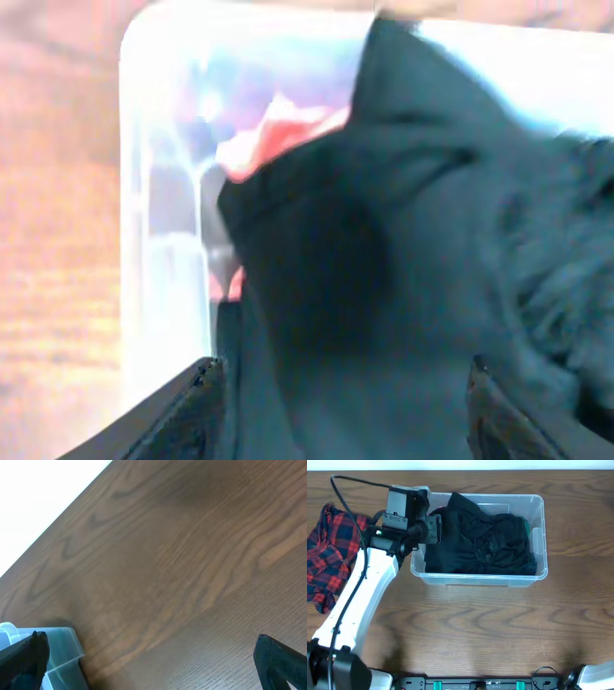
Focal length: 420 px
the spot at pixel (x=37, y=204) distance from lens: 29 cm
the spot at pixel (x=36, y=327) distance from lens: 27 cm
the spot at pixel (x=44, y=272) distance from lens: 28 cm
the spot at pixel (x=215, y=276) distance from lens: 27 cm
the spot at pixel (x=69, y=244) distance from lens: 29 cm
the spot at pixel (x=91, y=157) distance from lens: 30 cm
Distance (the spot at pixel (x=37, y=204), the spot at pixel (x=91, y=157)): 5 cm
